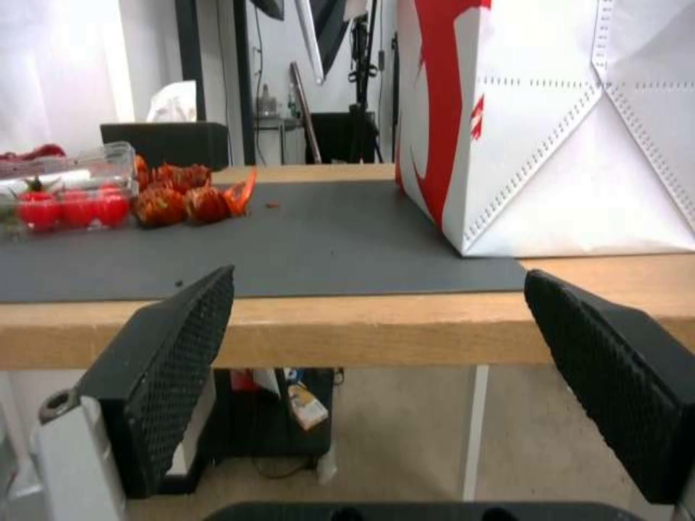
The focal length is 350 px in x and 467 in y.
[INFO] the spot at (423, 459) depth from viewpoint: 46.6 inches
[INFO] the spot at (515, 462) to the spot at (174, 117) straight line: 49.2 inches
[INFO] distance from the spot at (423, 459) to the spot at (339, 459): 11.1 inches
